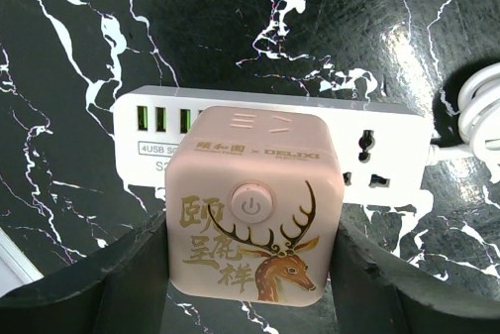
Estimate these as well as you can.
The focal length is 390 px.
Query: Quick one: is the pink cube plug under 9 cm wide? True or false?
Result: True
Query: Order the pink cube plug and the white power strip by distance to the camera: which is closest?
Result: pink cube plug
